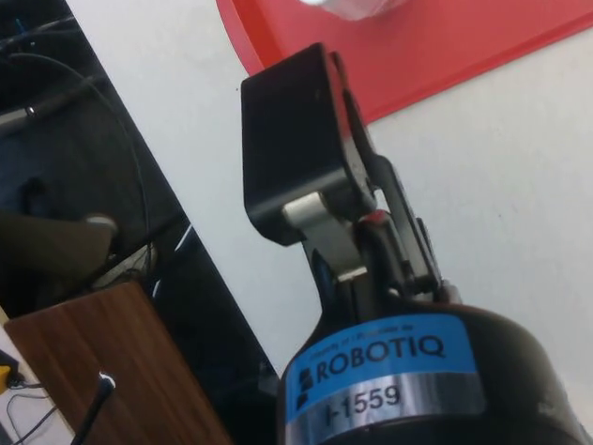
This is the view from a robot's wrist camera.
How far away does the spot at (38, 16) sit from the point where this was shot?
around 1.57 m
How far away does the tray at (446, 44) sit from the point where this was shot?
around 0.56 m
How far away does the spot at (170, 283) sit from the point where this was shot?
around 1.99 m
How far away does the spot at (242, 31) sit from the point where this was shot?
around 0.61 m
How far away does the spot at (270, 313) sit from the point where this was shot?
around 0.80 m
How far away does the spot at (68, 157) sit from the point where this was shot?
around 1.91 m
Has the spot at (45, 201) got more than 4.2 m of space between it and the camera?
nope
How far back from the lens is the spot at (158, 342)?
around 0.98 m
